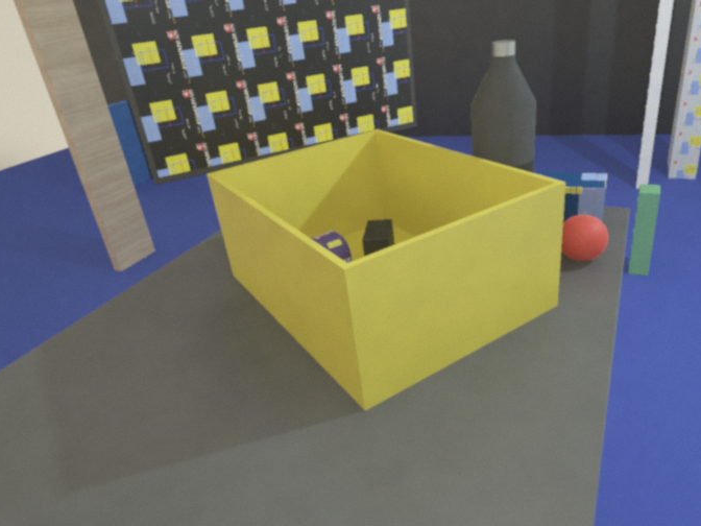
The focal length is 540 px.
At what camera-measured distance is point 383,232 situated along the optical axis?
2.574 ft

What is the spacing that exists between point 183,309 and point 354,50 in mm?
534

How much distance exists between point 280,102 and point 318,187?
173 millimetres

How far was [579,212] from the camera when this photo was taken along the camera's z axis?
0.879m

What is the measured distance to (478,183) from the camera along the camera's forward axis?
28.86 inches

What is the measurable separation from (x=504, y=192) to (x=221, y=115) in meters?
0.494

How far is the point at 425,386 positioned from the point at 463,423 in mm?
68

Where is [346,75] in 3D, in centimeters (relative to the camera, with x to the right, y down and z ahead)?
(-0.6, -33.7, 97.4)

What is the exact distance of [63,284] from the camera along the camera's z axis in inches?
101.97

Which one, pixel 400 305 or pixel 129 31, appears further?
pixel 129 31

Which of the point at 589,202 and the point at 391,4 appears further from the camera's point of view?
the point at 391,4

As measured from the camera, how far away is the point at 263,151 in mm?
966

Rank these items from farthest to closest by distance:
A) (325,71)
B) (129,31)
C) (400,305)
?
1. (325,71)
2. (129,31)
3. (400,305)

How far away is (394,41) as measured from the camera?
98.5cm

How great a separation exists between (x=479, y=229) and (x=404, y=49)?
567 mm

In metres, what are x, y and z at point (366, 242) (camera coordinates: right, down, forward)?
(0.024, -0.029, 0.772)

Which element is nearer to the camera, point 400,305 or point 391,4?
point 400,305

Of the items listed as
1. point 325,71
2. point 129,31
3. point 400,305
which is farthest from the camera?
point 325,71

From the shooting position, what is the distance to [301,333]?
669 millimetres

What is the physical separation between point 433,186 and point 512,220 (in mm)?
256

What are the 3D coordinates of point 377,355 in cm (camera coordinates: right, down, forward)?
(2.7, 9.4, 54.8)

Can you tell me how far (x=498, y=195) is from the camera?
0.707 m

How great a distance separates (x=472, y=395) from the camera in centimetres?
56.5
